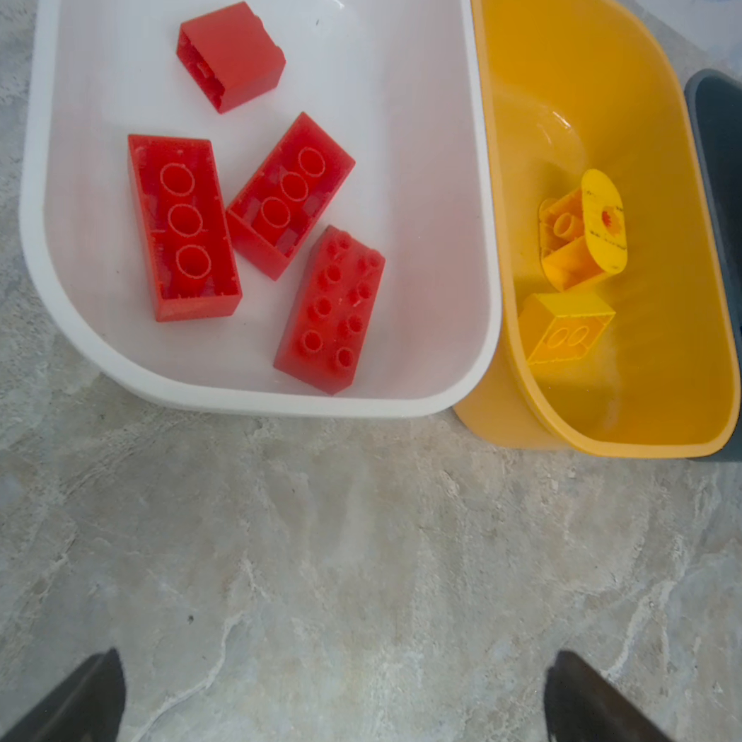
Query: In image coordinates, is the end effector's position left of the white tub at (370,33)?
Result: yes
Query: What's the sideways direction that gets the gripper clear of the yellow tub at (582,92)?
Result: left
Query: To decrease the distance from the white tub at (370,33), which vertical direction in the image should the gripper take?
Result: up
